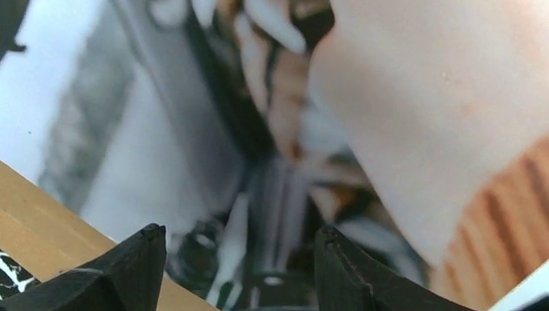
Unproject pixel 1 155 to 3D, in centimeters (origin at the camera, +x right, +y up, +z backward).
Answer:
(-11.4, 0.0, -17.7)

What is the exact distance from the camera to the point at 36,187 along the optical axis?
179mm

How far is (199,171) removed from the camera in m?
0.155

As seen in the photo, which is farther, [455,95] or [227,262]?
[227,262]

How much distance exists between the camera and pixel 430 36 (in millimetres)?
121

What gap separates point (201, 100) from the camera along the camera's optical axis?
5.73 inches

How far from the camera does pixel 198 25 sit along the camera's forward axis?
0.137 m

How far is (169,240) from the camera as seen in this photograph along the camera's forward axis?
0.556 ft

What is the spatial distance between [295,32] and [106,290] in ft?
0.285

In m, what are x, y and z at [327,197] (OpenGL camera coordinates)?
(0.017, -0.014, -0.146)

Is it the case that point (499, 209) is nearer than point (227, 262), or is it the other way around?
point (499, 209)

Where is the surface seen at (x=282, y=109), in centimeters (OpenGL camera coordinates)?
(0.2, 1.4, -14.0)

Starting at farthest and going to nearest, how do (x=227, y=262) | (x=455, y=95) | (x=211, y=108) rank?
(x=227, y=262)
(x=211, y=108)
(x=455, y=95)

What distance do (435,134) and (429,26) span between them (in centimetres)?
3.0

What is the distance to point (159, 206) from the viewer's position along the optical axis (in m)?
0.166

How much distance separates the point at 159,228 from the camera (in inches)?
5.50

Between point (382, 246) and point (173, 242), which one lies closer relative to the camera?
point (382, 246)

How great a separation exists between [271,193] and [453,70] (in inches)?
2.69

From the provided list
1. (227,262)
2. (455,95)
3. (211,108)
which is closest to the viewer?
(455,95)

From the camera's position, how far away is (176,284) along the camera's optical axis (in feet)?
0.582

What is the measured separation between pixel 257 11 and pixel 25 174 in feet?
0.395

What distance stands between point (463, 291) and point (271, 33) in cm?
10.4

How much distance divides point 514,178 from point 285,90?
7.2cm
